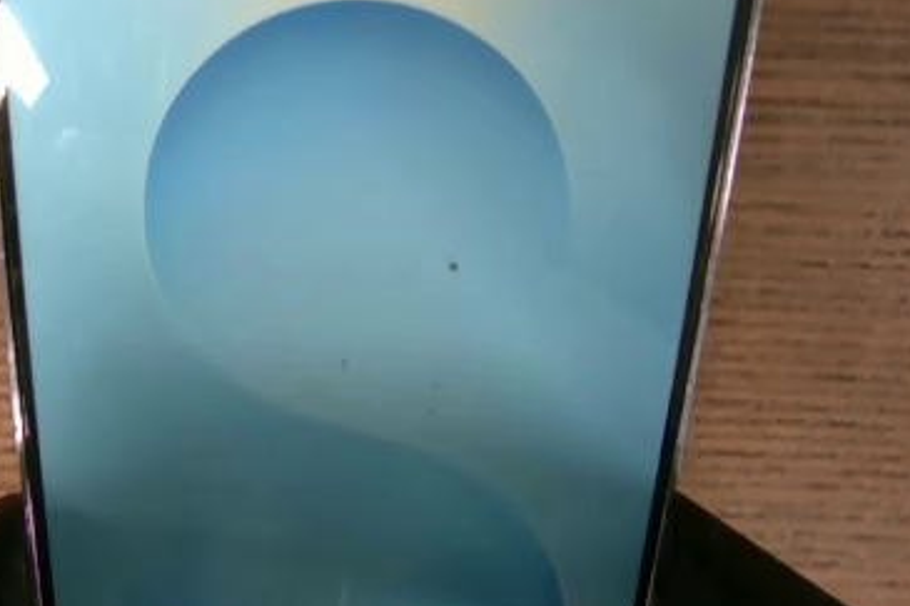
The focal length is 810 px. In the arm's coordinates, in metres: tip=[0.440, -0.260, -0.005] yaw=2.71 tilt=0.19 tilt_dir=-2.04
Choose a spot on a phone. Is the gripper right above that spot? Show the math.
Phone: pixel (367, 21)
Going straight down, the gripper lands at: (335, 537)
Offset right in the image ≈ 0.003 m
Offset up in the image ≈ 0.059 m
Image right, in the arm's axes = (cos(yaw), sin(yaw)) = (cos(2.71), sin(2.71)) = (-0.908, 0.418)
Image up, in the arm's axes = (-sin(yaw), cos(yaw)) = (-0.418, -0.908)
Move = offset right · image right + offset up · image up = 0.003 · (-0.908, 0.418) + 0.059 · (-0.418, -0.908) = (-0.027, -0.052) m
Goal = tip + move = (0.440, -0.260) + (-0.027, -0.052) = (0.413, -0.312) m
Distance to move = √((-0.027)² + (-0.052)²) = 0.059 m
Lined up (within 0.02 m)? 0.059 ≥ 0.02, so no
